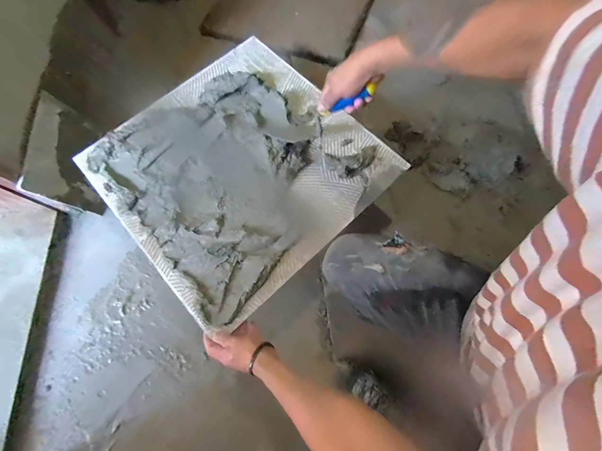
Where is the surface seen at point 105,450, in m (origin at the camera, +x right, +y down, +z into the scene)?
(-0.479, 0.552, 0.678)

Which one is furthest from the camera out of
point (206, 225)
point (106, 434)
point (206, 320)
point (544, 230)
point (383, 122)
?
point (383, 122)

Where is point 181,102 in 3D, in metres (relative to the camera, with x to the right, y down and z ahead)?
(-0.324, -0.334, 0.752)

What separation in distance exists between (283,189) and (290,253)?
0.15 meters

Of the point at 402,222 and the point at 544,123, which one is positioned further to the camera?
the point at 402,222

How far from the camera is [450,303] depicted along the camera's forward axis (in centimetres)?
44.7

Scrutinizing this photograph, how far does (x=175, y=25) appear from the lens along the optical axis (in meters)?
1.17

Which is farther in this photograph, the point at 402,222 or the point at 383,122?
the point at 383,122

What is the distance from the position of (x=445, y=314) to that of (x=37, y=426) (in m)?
1.01

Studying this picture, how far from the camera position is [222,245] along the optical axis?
1.950ft

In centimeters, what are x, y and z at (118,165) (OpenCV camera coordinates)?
(-44.3, -14.5, 67.3)

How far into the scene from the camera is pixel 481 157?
0.84m

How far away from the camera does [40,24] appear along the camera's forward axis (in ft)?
2.76

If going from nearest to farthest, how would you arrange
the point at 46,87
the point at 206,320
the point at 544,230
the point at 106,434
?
1. the point at 544,230
2. the point at 206,320
3. the point at 106,434
4. the point at 46,87

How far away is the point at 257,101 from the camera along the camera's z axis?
0.72 meters

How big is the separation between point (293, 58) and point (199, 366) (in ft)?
3.61

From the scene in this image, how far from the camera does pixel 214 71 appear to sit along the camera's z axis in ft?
2.54

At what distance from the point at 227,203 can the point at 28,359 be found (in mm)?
708

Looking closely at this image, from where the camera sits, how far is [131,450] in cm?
68.7

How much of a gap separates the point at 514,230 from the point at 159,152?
99.6 centimetres

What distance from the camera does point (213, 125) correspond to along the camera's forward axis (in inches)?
26.80

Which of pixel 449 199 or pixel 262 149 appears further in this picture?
pixel 449 199

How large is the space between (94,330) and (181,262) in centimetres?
43.2
